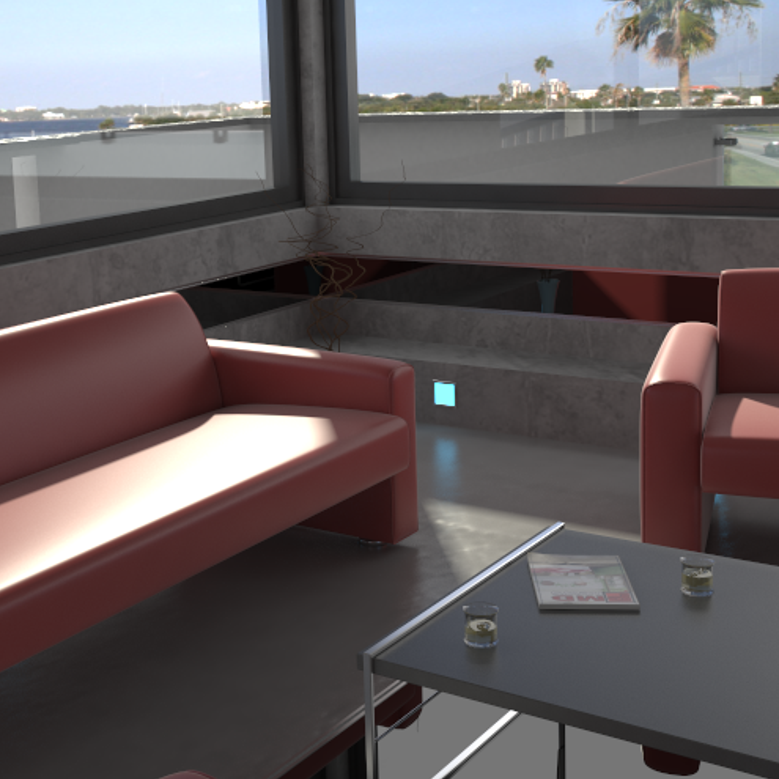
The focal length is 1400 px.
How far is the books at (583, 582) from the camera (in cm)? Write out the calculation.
Edges: (532, 583), (631, 584)
True size ≈ 24.1 cm
Size in the image = sqrt((631 - 532)^2 + (584 - 583)^2) = 99 px
Depth = focal length * true size / size in the image = 1400 * 24.1 / 99 = 340.8 cm
